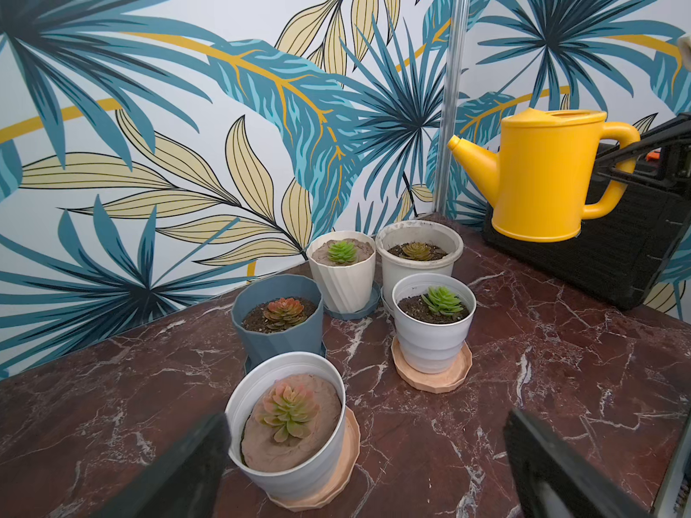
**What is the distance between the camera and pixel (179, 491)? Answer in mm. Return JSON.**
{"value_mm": 76}

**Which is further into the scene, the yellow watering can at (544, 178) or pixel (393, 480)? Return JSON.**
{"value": "pixel (393, 480)"}

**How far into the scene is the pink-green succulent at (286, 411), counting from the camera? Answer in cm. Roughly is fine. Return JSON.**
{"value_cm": 32}

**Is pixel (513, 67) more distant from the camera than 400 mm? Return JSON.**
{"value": true}

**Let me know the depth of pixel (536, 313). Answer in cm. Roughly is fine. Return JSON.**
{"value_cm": 57}

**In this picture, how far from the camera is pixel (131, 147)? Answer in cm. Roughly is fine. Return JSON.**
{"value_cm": 53}

